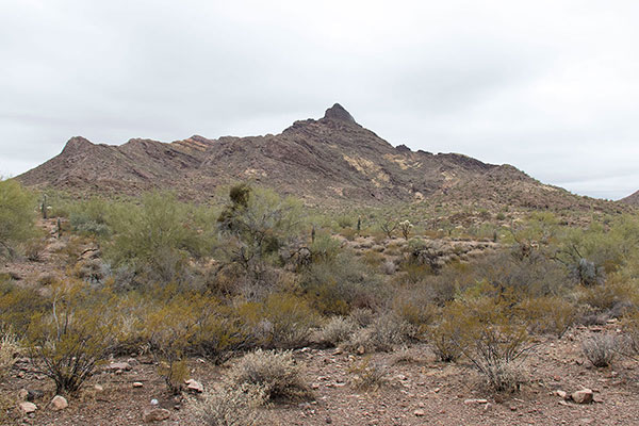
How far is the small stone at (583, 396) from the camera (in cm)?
528.5
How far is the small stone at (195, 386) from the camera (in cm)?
572.7
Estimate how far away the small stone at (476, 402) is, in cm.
544.9
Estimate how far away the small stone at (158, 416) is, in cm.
480.1
